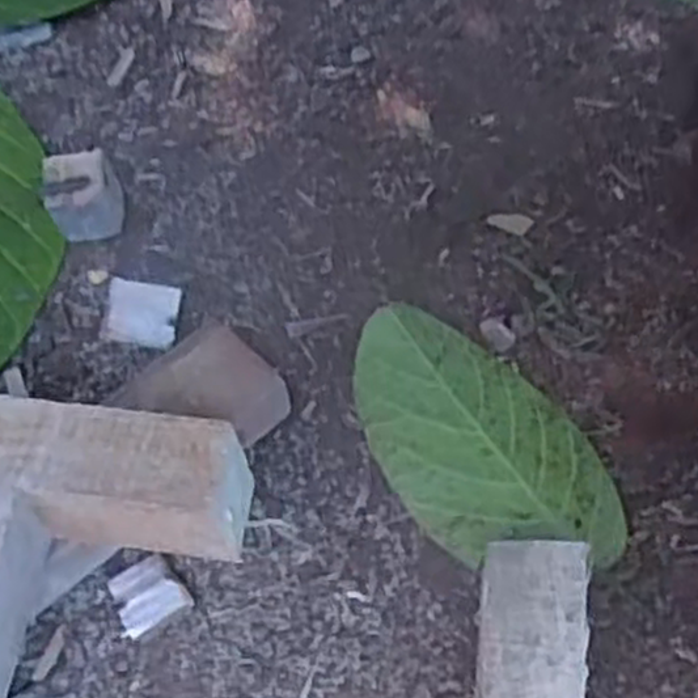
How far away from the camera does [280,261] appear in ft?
1.84

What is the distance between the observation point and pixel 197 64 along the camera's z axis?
63.3 centimetres

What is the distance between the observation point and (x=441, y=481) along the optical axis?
1.588 feet

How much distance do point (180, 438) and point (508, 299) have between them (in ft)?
0.73

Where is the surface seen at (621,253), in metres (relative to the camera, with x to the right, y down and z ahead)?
(0.144, -0.050, 0.561)

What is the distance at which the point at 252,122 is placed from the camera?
61.2 centimetres

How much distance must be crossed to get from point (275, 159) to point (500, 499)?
0.24 metres

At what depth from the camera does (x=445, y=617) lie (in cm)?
45.5

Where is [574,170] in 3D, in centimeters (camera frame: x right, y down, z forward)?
(12.5, -9.8, 59.1)

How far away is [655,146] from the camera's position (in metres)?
0.59

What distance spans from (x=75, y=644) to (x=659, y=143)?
408 millimetres

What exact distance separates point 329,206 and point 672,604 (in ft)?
0.90

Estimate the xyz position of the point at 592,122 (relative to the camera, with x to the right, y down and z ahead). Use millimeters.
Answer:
(138, -128, 608)

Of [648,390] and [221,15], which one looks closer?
[648,390]

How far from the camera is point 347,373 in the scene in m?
0.53

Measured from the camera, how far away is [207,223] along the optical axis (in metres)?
0.57

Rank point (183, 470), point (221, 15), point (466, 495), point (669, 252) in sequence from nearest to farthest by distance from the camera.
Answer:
point (183, 470)
point (466, 495)
point (669, 252)
point (221, 15)

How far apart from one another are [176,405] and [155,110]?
222 mm

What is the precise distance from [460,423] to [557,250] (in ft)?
0.41

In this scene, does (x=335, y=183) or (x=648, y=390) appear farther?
(x=335, y=183)

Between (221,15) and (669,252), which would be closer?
(669,252)

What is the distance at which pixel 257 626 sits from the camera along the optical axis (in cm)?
45.6

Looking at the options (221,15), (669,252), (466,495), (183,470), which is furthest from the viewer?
(221,15)
